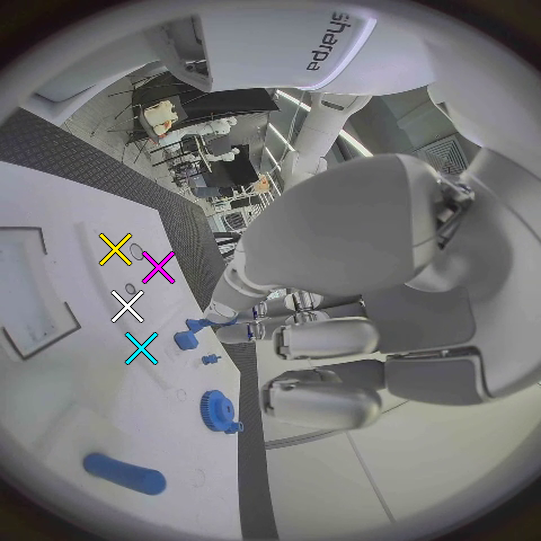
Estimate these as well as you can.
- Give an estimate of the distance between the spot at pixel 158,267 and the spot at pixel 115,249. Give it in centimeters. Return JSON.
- {"answer_cm": 6.4}
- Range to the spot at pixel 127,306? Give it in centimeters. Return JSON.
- {"answer_cm": 12.1}
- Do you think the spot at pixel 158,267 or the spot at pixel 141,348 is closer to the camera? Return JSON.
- {"answer": "spot at pixel 141,348"}
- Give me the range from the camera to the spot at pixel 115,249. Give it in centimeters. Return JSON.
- {"answer_cm": 12.6}
